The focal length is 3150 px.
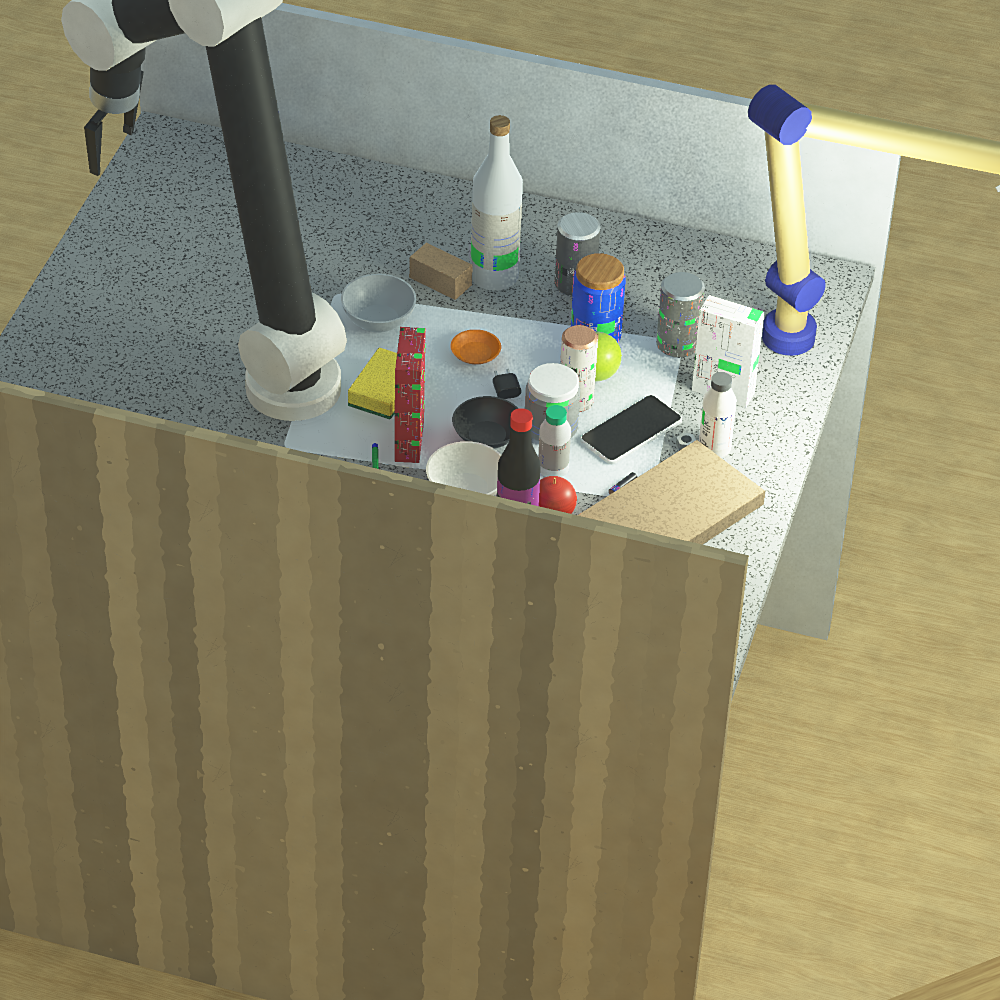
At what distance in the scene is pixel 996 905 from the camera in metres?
5.186

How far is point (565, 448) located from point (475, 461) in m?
0.136

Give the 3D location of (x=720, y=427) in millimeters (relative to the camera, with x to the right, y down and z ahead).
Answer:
(322, -106, 4609)

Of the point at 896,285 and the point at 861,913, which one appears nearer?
the point at 861,913

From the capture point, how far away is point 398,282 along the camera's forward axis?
4.853 meters

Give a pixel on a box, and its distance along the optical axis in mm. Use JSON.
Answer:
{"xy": [440, 271], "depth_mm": 4869}

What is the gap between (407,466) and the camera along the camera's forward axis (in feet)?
15.154

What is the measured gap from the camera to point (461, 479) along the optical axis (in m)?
4.597

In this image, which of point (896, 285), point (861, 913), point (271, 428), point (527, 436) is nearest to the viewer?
point (527, 436)

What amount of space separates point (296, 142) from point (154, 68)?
261 millimetres

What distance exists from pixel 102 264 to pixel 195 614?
756 millimetres

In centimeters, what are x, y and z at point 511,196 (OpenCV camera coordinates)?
(1.7, -46.1, 478.4)

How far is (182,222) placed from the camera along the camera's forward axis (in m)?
5.003

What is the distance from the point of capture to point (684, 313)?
473.8cm

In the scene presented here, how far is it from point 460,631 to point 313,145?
47.15 inches

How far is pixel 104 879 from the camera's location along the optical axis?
16.126 ft

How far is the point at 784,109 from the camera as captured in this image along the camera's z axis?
4446 mm

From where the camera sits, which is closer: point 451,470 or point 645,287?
point 451,470
